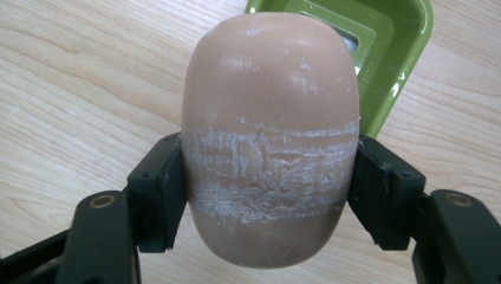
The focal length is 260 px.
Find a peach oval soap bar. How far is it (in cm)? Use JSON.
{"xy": [269, 118], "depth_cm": 6.7}
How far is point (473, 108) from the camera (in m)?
0.169
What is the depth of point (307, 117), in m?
0.068
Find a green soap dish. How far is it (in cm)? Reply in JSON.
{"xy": [383, 27], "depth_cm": 14.7}
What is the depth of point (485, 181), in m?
0.179
